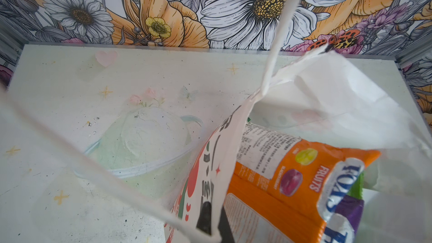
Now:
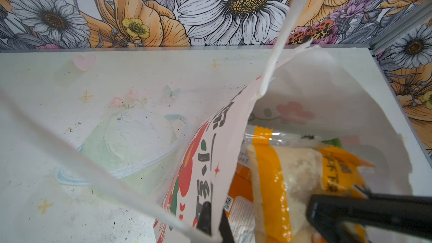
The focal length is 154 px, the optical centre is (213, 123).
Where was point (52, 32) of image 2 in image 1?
[78, 27]
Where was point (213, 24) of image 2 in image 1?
[235, 27]
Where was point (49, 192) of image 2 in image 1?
[66, 183]
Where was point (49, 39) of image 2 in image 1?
[75, 33]
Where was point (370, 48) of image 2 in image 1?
[396, 61]
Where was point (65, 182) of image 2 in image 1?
[81, 175]
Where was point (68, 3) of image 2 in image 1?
[96, 0]
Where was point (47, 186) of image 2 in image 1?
[64, 177]
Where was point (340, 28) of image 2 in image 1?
[365, 38]
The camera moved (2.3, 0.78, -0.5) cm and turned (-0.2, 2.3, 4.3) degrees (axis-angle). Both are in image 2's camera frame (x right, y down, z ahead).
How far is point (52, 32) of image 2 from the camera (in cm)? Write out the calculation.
Same point in image 1: (78, 27)
Lens distortion: small, but non-square pixels can throw off triangulation
Depth by eye ≈ 36.9 cm
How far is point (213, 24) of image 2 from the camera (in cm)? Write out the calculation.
Same point in image 1: (235, 27)
Lens distortion: small, but non-square pixels can throw off triangulation
Depth by eye ≈ 41.5 cm
